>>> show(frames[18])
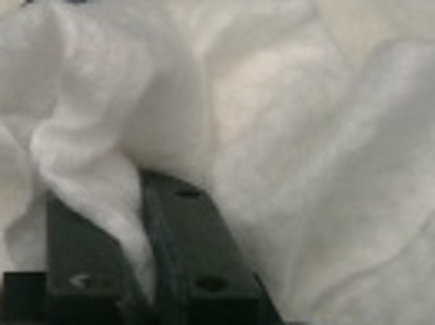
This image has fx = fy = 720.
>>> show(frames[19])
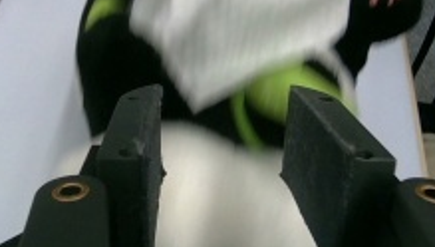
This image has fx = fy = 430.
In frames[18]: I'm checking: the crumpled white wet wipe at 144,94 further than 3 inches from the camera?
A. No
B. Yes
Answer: B
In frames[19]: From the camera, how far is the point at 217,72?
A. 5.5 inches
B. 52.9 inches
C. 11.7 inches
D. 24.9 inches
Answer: A
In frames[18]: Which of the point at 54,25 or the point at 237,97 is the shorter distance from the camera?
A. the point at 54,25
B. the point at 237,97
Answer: A
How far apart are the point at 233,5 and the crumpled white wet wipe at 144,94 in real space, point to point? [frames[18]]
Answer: 0.9 inches
